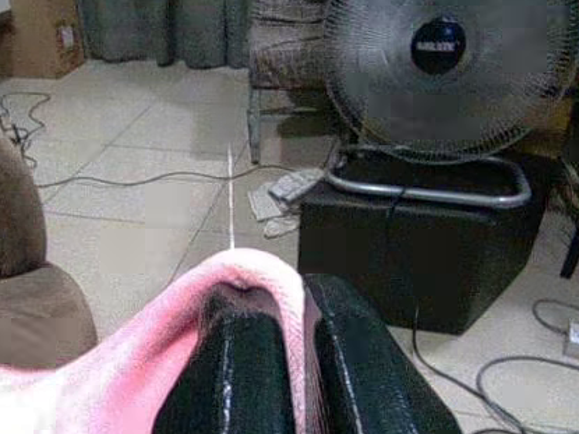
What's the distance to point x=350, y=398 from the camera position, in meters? 0.066 meters
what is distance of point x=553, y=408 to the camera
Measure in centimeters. 108.6 centimeters
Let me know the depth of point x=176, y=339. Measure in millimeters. 101 millimeters
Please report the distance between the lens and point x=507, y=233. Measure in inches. 45.1 inches
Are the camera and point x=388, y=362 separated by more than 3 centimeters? Yes
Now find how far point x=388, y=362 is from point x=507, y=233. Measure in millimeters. 1149 millimeters
